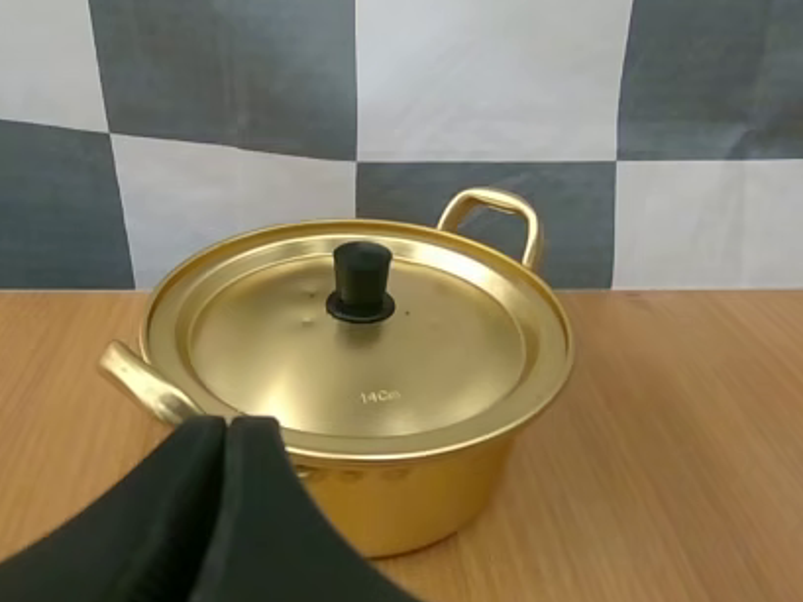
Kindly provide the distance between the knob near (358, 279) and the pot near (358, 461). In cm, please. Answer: About 7.8 cm.
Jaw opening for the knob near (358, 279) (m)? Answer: About 0.020 m.
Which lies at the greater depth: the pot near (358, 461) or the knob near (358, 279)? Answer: The knob.
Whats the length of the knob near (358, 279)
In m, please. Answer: About 0.031 m.
